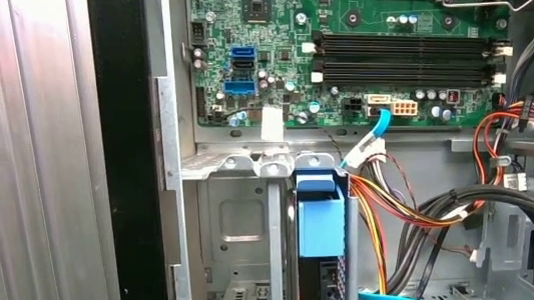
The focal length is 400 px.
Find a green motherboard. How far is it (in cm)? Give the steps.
Position in the image: (331, 40)
Opposite edges: (191, 42), (495, 42)
Size in the image = 495 - 191 = 304 px
Physical size ≈ 22.8 cm
Distance = focal length * physical size / size in the image = 400 * 22.8 / 304 = 30.0 cm
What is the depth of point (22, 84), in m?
0.299
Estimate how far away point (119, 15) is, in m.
0.140
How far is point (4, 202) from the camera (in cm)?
31.5
